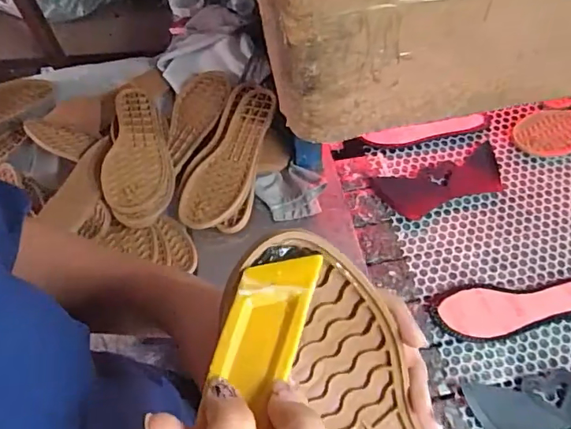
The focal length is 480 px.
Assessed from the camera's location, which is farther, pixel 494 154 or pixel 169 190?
pixel 494 154

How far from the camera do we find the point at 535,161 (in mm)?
778

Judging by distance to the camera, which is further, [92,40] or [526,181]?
[92,40]

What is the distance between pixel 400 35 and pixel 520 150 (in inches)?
14.91

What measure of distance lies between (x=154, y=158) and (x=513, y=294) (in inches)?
21.40

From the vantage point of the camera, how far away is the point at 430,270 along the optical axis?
0.696 meters

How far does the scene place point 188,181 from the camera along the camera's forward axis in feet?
2.324

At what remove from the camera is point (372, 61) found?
1.808 feet

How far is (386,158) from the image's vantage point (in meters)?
0.791

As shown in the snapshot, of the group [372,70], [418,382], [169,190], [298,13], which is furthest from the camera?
[169,190]

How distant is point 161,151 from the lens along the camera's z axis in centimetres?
71.7

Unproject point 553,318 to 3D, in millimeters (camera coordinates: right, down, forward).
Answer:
(364, 142, 649)

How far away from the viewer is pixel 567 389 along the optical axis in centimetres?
61.1

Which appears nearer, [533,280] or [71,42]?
[533,280]

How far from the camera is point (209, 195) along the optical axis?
693mm

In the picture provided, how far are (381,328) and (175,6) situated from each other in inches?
34.71

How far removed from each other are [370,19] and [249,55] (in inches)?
14.34

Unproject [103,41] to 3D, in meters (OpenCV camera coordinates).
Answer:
(-0.421, -0.401, 1.107)

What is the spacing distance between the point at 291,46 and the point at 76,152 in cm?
39.5

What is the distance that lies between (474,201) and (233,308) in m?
0.626

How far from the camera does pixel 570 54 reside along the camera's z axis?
574 mm

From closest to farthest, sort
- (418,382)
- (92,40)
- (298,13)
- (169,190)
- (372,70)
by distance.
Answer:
(418,382)
(298,13)
(372,70)
(169,190)
(92,40)

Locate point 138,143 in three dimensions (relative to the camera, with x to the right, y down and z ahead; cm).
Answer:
(-21.9, -10.6, 71.2)
